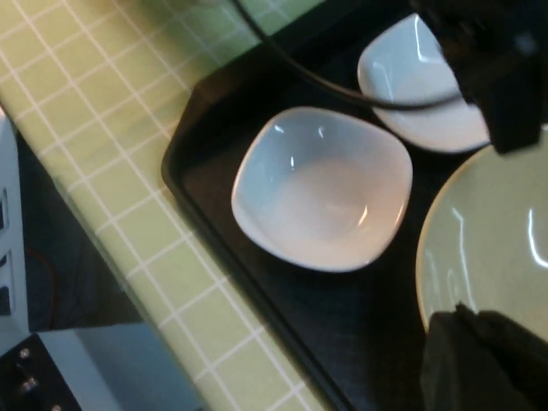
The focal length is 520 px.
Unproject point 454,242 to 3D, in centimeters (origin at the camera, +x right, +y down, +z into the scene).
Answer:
(12.0, 2.5, 34.5)

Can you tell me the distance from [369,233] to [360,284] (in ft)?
0.126

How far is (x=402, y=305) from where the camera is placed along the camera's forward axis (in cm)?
36.7

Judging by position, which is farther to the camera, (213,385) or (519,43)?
(213,385)

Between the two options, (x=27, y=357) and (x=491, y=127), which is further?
(x=27, y=357)

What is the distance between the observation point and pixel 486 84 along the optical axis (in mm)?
239

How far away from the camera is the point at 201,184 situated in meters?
0.426

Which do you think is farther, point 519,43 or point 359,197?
point 359,197

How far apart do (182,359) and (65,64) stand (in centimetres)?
30.5

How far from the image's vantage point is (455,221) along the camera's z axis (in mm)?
343

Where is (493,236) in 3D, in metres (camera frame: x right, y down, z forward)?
(0.151, 0.021, 0.356)

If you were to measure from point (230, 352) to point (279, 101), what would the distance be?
214 mm

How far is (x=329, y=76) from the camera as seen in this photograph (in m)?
0.454

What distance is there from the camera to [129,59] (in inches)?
19.29

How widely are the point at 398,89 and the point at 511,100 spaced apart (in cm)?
19.5

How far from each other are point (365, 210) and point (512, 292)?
4.48 inches

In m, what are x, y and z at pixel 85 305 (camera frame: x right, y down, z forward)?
(-0.396, 0.211, 1.088)

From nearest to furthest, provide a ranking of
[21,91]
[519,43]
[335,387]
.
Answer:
[519,43] → [335,387] → [21,91]

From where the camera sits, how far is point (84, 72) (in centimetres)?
49.0

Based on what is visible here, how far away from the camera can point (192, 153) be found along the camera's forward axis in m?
0.438

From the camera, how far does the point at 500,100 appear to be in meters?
0.247

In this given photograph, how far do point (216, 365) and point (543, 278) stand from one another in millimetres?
235

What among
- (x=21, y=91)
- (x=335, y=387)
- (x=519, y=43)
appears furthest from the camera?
(x=21, y=91)
